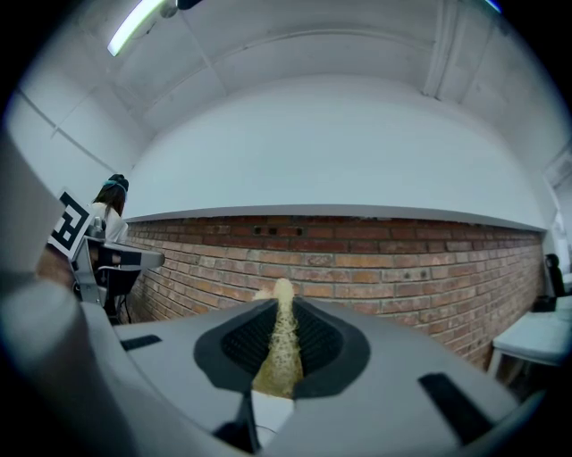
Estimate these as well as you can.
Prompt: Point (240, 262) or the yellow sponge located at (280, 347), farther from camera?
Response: point (240, 262)

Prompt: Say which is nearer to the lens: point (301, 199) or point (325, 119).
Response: point (301, 199)

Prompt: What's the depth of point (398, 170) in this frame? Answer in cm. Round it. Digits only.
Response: 42

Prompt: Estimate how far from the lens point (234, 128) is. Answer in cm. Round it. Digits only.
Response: 73

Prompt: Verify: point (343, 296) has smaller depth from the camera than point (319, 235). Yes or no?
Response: Yes.

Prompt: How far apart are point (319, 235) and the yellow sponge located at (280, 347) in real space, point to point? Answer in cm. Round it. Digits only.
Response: 48

